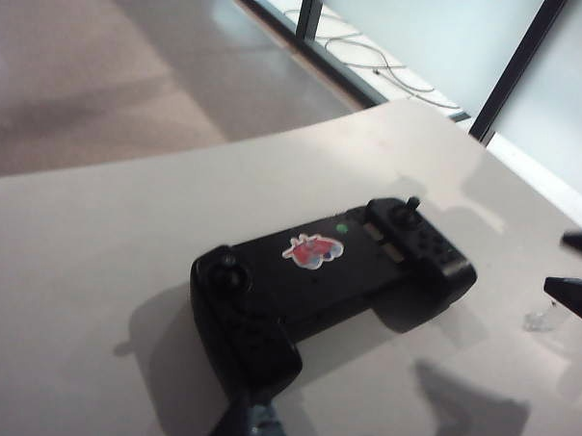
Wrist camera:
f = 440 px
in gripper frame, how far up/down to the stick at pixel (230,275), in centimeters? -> down by 9.1
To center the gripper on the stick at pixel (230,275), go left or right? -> left
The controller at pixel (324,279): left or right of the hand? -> right
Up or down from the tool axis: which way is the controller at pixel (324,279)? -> down
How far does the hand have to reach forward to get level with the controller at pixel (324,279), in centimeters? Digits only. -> 20.5
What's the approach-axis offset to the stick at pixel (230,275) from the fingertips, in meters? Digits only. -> 0.180
